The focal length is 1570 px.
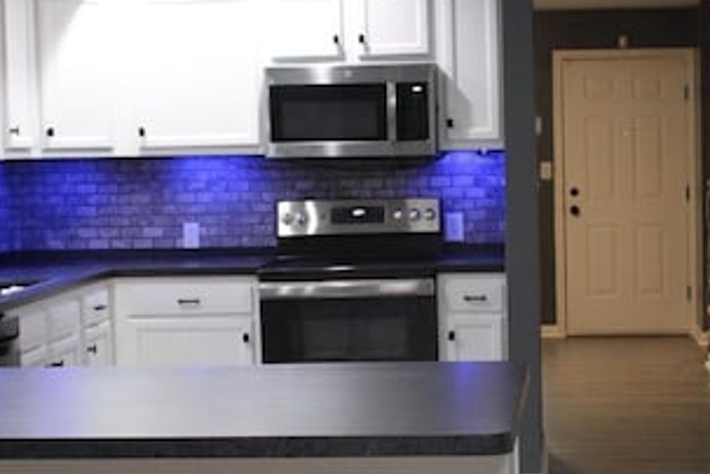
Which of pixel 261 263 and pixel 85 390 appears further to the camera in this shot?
pixel 261 263

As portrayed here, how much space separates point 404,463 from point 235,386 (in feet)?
1.36

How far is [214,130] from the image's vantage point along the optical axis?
23.1ft

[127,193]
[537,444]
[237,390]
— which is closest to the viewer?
[237,390]

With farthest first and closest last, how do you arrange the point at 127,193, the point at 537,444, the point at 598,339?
the point at 598,339 > the point at 127,193 > the point at 537,444

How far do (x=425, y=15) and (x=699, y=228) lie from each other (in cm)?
465

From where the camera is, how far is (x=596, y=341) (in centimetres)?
1092

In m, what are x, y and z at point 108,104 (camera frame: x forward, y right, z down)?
(7.07, -1.09, -0.59)

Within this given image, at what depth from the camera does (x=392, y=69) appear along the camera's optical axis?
676 cm

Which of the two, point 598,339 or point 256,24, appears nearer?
point 256,24

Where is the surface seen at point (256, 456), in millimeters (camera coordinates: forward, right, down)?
(2627, -164, 366)

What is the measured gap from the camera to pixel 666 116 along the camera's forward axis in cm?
1108

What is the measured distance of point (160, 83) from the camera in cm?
705

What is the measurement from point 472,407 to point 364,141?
4076 mm

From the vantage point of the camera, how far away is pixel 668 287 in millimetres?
11149

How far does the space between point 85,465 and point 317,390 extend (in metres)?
0.47

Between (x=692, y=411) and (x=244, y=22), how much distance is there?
10.1ft

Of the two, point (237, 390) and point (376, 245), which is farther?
point (376, 245)

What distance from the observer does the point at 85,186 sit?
748 centimetres

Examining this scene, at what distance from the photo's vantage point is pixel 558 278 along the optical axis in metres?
11.2

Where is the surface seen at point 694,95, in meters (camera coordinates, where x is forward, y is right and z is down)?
(10.97, 2.38, -0.99)

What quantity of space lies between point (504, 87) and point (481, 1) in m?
0.69

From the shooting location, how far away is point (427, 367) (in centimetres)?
341
